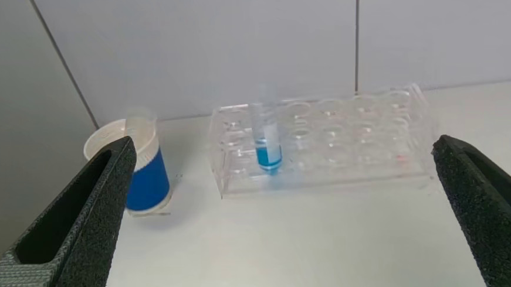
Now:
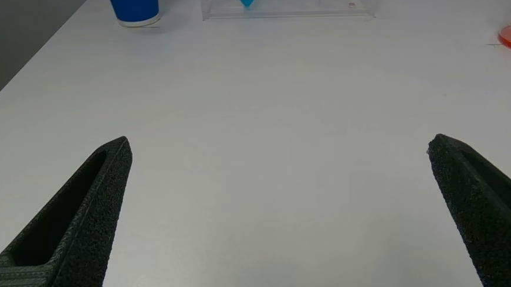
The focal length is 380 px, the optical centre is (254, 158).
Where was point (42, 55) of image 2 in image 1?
hidden
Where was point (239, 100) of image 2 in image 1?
out of view
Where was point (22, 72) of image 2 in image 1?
out of view
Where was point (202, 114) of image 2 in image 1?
out of view
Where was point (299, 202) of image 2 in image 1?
out of view
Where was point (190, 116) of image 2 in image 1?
out of view
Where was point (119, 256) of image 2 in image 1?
out of view
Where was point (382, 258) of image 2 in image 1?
out of view
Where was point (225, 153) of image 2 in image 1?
out of view
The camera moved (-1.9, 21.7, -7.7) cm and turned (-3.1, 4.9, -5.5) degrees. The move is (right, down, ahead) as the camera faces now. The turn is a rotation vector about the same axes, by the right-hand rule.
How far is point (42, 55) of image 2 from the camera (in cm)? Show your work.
In image 1: hidden, so can't triangulate
Estimated depth: about 45.8 cm
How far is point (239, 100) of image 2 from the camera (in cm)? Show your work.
In image 1: out of view, so can't triangulate
Estimated depth: about 37.3 cm
